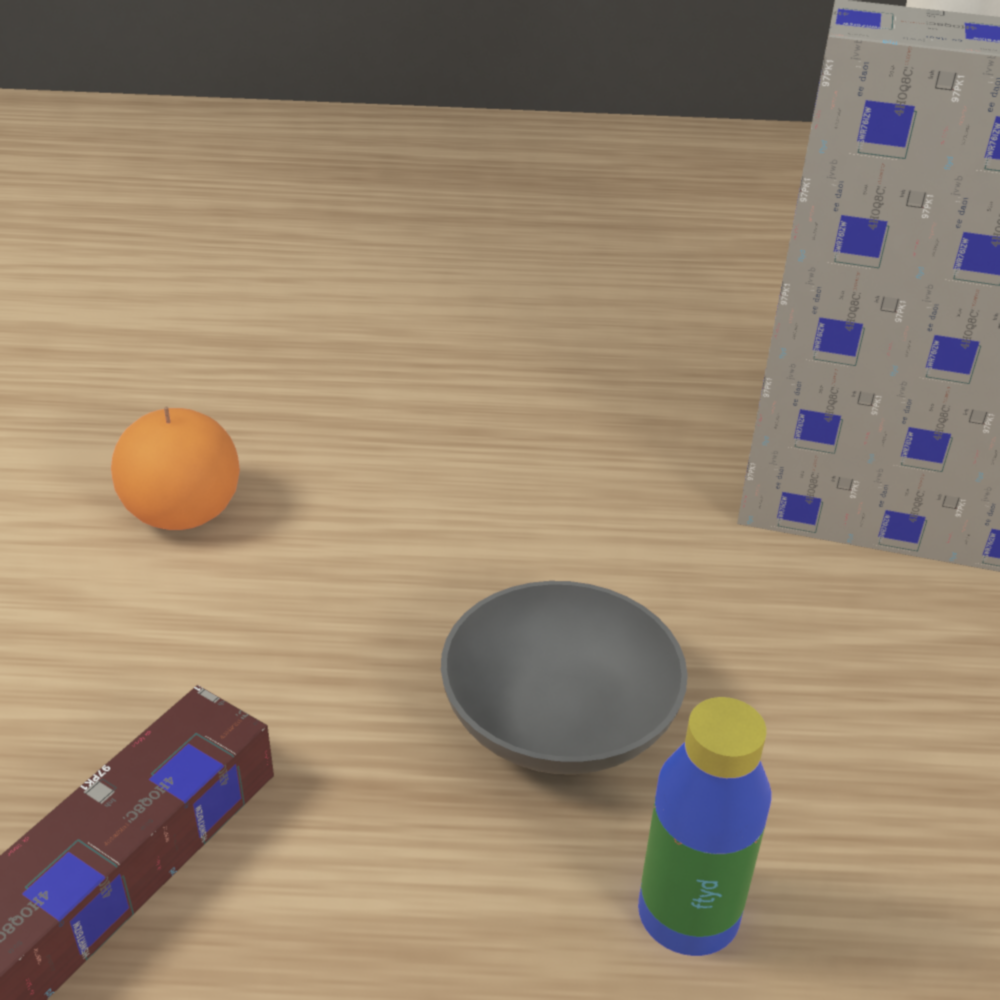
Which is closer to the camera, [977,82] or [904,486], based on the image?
[977,82]

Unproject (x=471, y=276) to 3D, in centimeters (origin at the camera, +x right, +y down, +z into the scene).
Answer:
(-2.2, -17.5, 101.7)

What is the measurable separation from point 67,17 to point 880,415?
90.0cm

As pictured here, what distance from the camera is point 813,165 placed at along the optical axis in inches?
25.31

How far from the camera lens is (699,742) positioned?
0.498 meters

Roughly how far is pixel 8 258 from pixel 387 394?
0.354 metres

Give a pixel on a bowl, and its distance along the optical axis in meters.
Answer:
[563,676], 0.685 meters

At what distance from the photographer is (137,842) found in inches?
21.91

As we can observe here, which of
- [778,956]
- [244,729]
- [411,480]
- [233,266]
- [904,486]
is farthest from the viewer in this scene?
[233,266]

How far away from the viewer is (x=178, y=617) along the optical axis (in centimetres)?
71.7

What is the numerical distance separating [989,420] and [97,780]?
1.613ft

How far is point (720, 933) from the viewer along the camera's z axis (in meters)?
0.558

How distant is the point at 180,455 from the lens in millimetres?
731

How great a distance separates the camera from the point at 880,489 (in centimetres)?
75.0

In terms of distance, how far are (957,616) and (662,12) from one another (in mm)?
709

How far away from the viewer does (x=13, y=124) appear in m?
1.212

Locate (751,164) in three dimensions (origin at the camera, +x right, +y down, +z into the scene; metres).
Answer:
(0.230, -0.307, 1.189)
